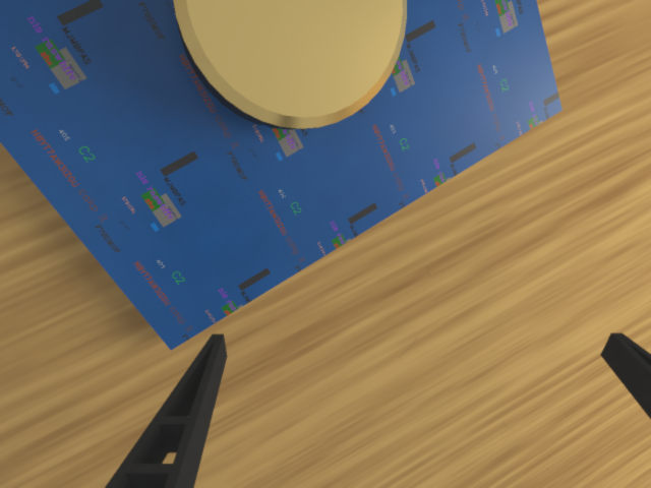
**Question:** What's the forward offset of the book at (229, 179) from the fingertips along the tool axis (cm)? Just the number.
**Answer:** 9.1

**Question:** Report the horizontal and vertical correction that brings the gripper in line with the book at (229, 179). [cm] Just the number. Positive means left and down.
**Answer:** (6.7, -1.4)

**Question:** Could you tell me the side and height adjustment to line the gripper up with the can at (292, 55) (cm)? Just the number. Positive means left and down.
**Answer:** (3.6, -6.6)

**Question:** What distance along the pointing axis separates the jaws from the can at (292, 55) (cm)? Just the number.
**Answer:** 7.6

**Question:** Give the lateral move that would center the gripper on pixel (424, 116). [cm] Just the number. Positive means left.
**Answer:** -2.6

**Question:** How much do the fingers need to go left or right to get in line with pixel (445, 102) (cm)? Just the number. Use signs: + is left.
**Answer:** -3.7

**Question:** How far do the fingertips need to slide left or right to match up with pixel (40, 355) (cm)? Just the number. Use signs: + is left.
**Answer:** 15.8

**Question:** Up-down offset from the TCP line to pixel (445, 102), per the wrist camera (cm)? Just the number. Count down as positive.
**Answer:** -4.0

